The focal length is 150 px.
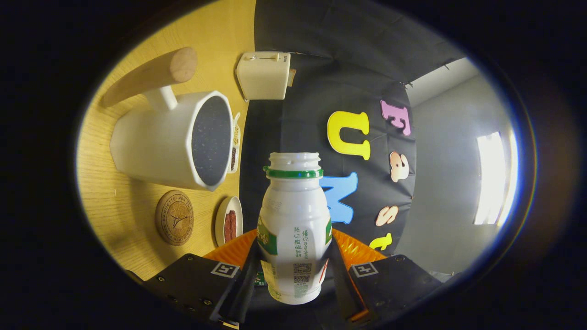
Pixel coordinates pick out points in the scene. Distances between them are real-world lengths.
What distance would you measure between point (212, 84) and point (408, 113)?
153.0cm

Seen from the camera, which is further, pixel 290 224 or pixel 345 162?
pixel 345 162

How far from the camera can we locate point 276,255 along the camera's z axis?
3.60 inches

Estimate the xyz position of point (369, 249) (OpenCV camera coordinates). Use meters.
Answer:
(0.055, 0.069, 0.091)

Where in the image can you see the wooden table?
(124, 206)

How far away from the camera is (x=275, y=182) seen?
100 millimetres

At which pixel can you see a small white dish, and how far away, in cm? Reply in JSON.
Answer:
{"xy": [237, 208], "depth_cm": 44.6}

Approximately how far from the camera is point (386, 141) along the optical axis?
0.93 meters

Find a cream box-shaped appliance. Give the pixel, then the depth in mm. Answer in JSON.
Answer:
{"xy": [263, 75], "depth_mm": 340}

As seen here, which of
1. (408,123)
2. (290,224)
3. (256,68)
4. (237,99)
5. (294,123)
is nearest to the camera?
(290,224)

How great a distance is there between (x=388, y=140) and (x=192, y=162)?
1158mm

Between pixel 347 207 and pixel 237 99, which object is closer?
pixel 237 99

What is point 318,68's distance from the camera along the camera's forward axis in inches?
32.91

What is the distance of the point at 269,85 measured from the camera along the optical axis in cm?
40.3

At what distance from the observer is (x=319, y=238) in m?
0.09

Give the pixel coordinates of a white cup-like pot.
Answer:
(160, 142)

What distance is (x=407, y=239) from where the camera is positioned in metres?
1.14

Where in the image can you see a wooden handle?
[151, 73]

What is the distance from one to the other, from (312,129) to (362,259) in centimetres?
80.6

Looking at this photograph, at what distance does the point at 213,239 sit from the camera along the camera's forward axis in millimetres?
271

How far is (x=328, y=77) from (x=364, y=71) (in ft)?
1.43

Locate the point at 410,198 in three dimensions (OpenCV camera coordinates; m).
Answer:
(0.943, 0.268, 0.976)

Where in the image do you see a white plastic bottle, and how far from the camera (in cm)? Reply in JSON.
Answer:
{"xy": [293, 220], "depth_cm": 9.2}
